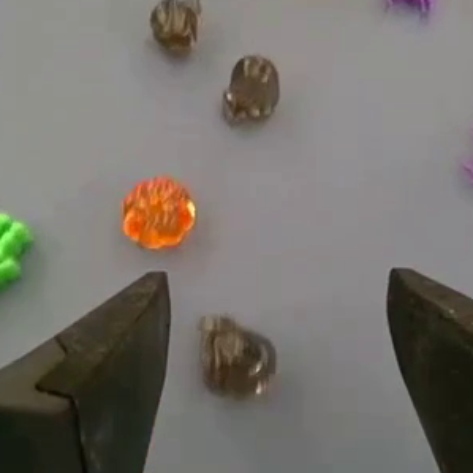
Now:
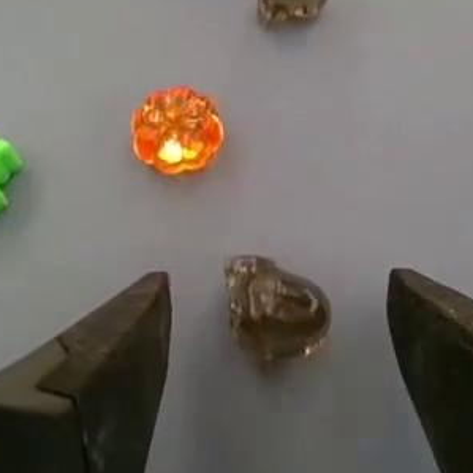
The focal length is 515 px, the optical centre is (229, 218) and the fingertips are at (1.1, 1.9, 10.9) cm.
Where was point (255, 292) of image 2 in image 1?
[219, 345]
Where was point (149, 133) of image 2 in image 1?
[136, 216]
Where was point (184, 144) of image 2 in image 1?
[164, 225]
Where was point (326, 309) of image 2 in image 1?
[275, 359]
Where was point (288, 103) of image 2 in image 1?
[248, 188]
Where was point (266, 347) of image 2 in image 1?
[228, 389]
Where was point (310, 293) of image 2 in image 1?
[262, 346]
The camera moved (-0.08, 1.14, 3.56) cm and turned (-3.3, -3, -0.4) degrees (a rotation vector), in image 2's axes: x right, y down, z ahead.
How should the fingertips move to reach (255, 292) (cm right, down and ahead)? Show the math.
Match in image 1: (219, 345)
Lens distortion: small
With the camera's turn undone = (219, 345) rotated by (3.3, 3, 0.4) degrees = (245, 314)
Disparity in y = 314 − 292 = 22 px
Pixels from centre = 314 − 218 = 96 px
Depth = (focal length × move down − pixels from centre × move ahead) / disparity = (515 × 1.14 − 96 × 3.56) / 22 = (587.1 − 341.76) / 22 = 245.34 / 22 = 11.2 cm
Right of the camera = (x − centre x) × depth / focal length = (255 − 229) × 11.2 / 515 = 0.6 cm
Down from the camera = (y − centre y) × depth / focal length = (292 − 218) × 11.2 / 515 = 1.6 cm
From the fingertips = (right, down, depth) − fingertips = (0.6, 1.6, 11.2) − (1.1, 1.9, 10.9) = (-0.5, -0.3, 0.3) cm
Between the fingers? yes
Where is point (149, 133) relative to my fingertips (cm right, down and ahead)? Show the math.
Match in image 1: (136, 216)
Lens distortion: small
With the camera's turn undone = (136, 216) rotated by (3.3, 3, 0.4) degrees = (164, 186)
Disparity in y = 186 − 133 = 53 px
Pixels from centre = 186 − 218 = -32 px
Depth = (focal length × move down − pixels from centre × move ahead) / disparity = (515 × 1.14 − (-32) × 3.56) / 53 = (587.1 − (-113.92)) / 53 = 701.02 / 53 = 13.2 cm
Right of the camera = (x − centre x) × depth / focal length = (149 − 229) × 13.2 / 515 = -2.1 cm
Down from the camera = (y − centre y) × depth / focal length = (133 − 218) × 13.2 / 515 = -2.2 cm
From the fingertips = (right, down, depth) − fingertips = (-2.1, -2.2, 13.2) − (1.1, 1.9, 10.9) = (-3.2, -4.1, 2.3) cm
Between the fingers? no
